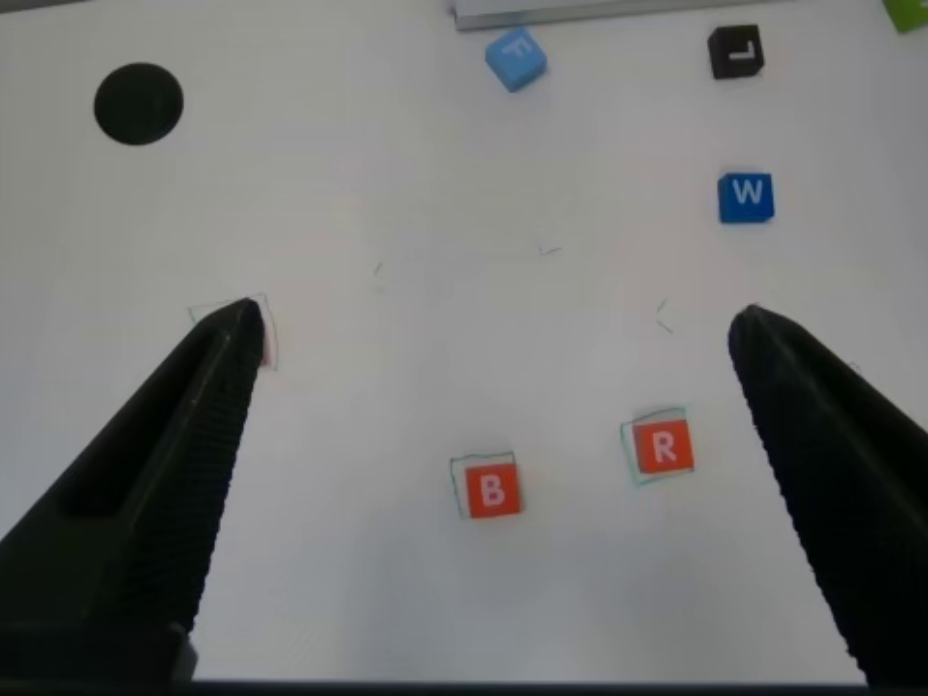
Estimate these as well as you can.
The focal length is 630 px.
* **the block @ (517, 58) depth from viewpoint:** 0.408 meters
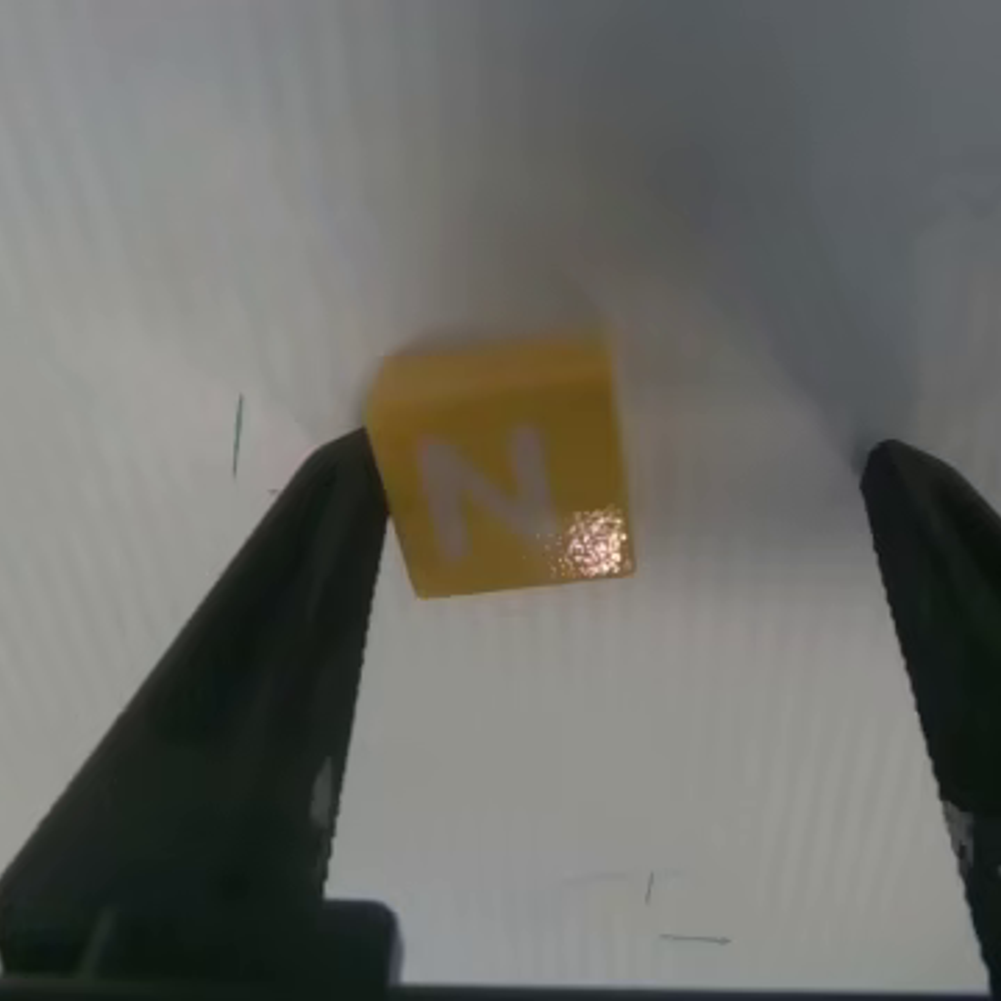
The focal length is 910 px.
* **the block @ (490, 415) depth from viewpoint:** 0.107 meters
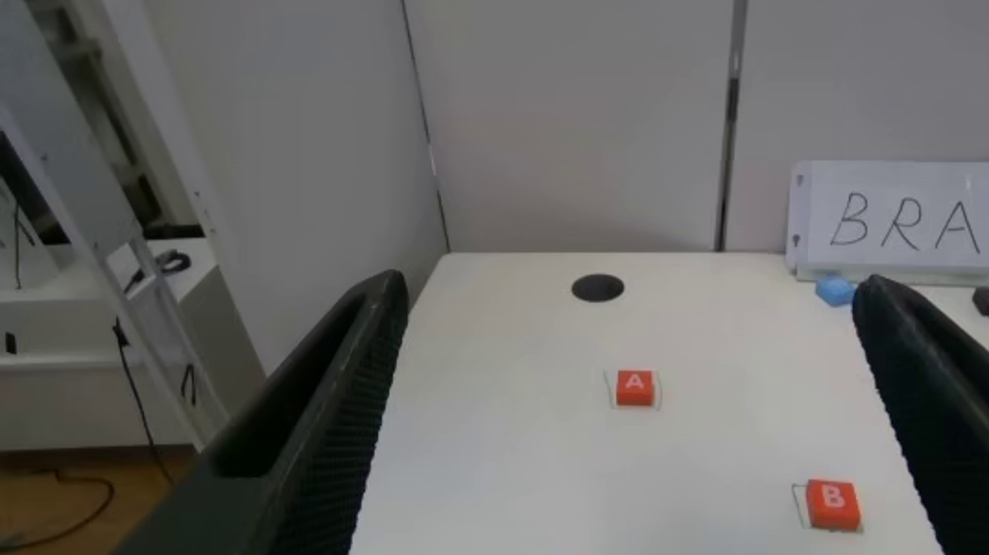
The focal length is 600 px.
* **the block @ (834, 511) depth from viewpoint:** 0.396 meters
